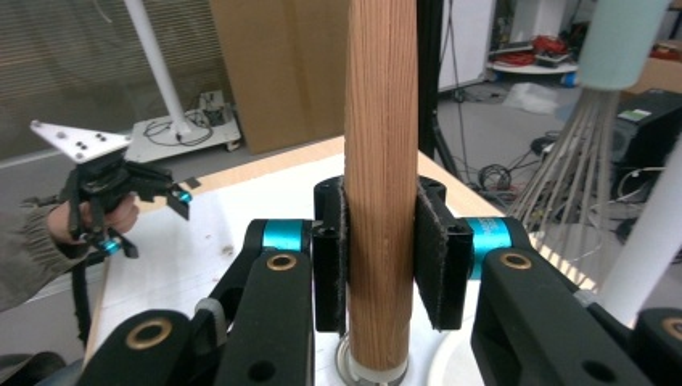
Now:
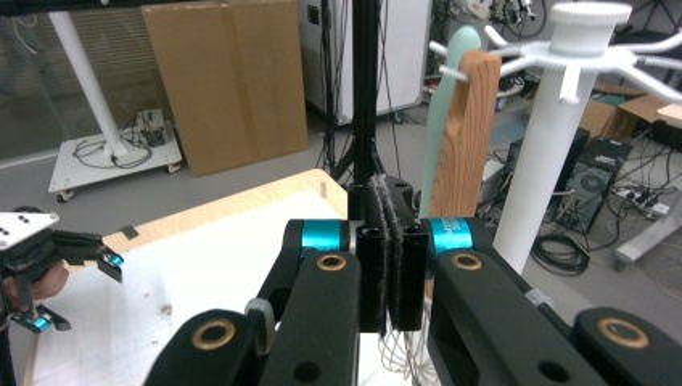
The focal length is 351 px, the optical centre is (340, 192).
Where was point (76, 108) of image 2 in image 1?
[147, 94]
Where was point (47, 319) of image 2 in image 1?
[117, 242]
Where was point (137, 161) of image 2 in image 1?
[200, 139]
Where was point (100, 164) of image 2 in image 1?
[167, 142]
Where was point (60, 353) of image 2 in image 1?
[129, 283]
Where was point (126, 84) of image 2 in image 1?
[190, 67]
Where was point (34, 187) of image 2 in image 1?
hidden
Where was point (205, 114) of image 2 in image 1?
[262, 92]
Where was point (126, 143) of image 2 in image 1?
[189, 123]
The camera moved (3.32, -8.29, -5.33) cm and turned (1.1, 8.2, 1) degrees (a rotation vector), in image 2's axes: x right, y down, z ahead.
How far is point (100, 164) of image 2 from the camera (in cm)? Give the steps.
In image 1: (167, 142)
Lens distortion: small
With the camera's turn undone = (167, 142) rotated by (-1.1, -8.2, -1) degrees = (99, 149)
Disparity in y = 149 - 164 = -15 px
Pixels from centre = 149 - 192 = -43 px
Depth = (focal length * move down - pixels from centre * move ahead) / disparity = (351 * (-8.29) - (-43) * (-5.33)) / (-15) = (-2909.79 - 229.19) / (-15) = -3138.98 / (-15) = 209.3 cm
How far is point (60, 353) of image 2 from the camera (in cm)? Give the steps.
In image 1: (129, 283)
Lens distortion: small
With the camera's turn undone = (129, 283) rotated by (-1.1, -8.2, -1) degrees = (54, 305)
Disparity in y = 305 - 353 = -48 px
Pixels from centre = 305 - 192 = 113 px
Depth = (focal length * move down - pixels from centre * move ahead) / disparity = (351 * (-8.29) - 113 * (-5.33)) / (-48) = (-2909.79 - (-602.29)) / (-48) = -2307.5 / (-48) = 48.1 cm
